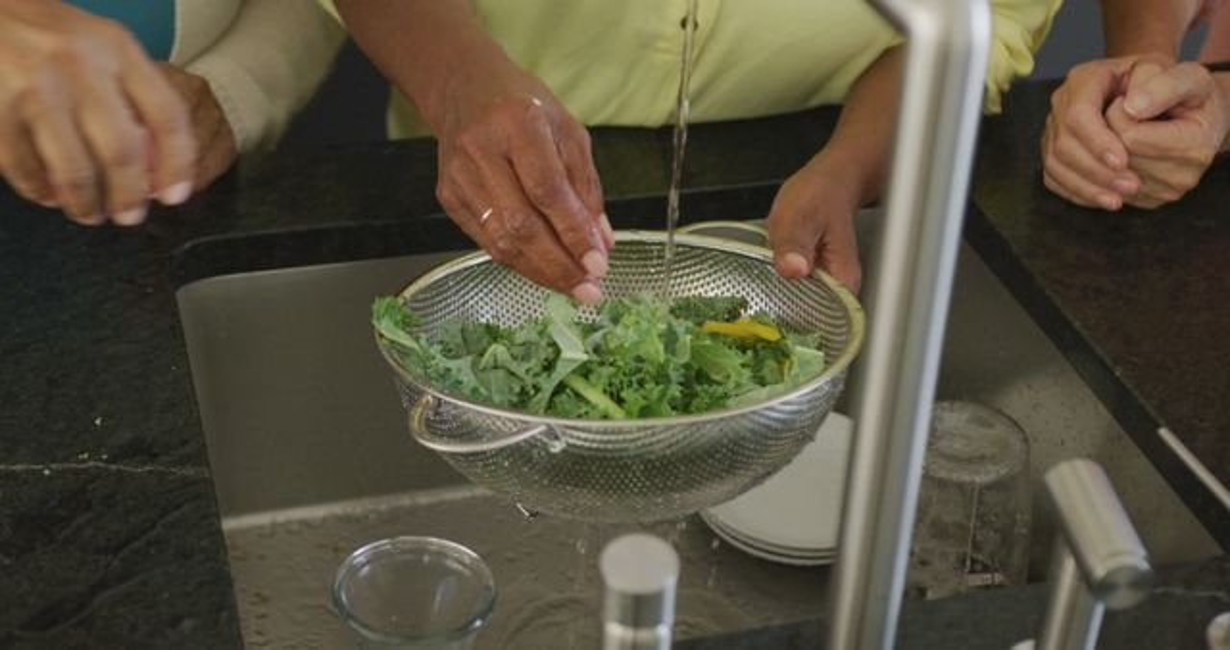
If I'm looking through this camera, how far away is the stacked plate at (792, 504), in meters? 1.482 meters
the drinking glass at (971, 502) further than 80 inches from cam no
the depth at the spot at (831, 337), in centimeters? 135.5 centimeters
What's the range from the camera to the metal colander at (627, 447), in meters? 1.235 meters
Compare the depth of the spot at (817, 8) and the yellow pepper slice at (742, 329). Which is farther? the spot at (817, 8)
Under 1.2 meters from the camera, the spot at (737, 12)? no
